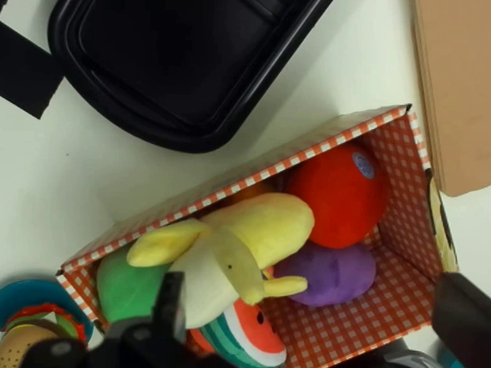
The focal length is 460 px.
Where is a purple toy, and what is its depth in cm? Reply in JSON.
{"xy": [337, 270], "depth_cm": 37.0}
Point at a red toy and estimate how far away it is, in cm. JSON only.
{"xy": [337, 181], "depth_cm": 32.8}
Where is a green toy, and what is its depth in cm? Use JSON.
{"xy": [127, 282], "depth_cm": 32.6}
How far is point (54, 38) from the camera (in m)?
0.32
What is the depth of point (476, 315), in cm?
13.2
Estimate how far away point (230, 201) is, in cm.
34.9
